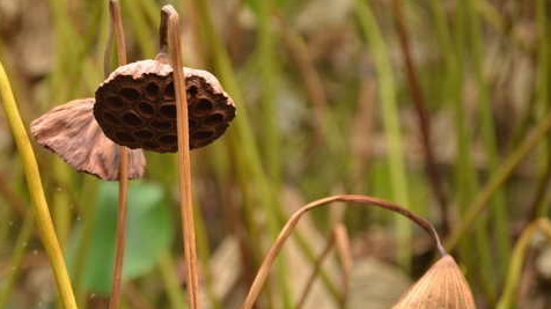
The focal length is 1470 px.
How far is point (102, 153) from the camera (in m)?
1.025
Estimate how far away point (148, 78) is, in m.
0.947
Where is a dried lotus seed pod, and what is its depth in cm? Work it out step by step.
Location: (155, 107)
Edges: (95, 103), (235, 110)
Size in pixels = √((235 − 95)² + (110 − 103)²) = 140 px
True size ≈ 9.2 cm
Distance = focal length × true size ÷ size in pixels = 1470 × 9.2 ÷ 140 = 96.6 cm
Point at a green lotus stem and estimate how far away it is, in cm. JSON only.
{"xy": [45, 230], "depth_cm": 99.2}
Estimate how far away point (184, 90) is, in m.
0.945
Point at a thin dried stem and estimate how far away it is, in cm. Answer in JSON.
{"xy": [120, 227], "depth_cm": 106.9}
